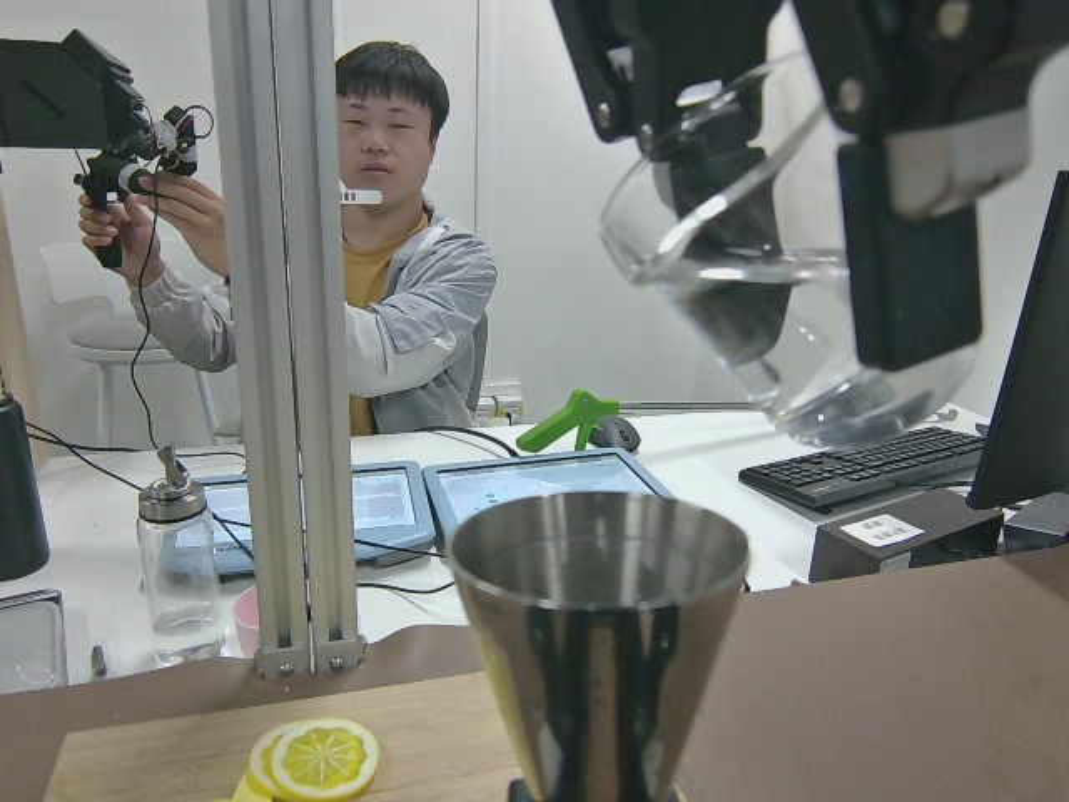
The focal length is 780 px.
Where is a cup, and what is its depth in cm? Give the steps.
Pixel: (725, 218)
Edges: (685, 114), (870, 439)
Size in the image = √((870 - 685)² + (439 - 114)²) = 374 px
True size ≈ 10.9 cm
Depth = focal length · true size / size in the image = 780 · 10.9 / 374 = 22.7 cm
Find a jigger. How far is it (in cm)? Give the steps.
Pixel: (613, 700)
Edges: (480, 647), (717, 647)
Size in the image = 717 - 480 = 237 px
True size ≈ 3.7 cm
Depth = focal length · true size / size in the image = 780 · 3.7 / 237 = 12.2 cm
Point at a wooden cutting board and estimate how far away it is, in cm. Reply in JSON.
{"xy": [443, 739], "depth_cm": 45.2}
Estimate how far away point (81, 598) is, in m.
0.782
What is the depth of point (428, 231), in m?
1.290
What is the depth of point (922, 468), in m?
1.112
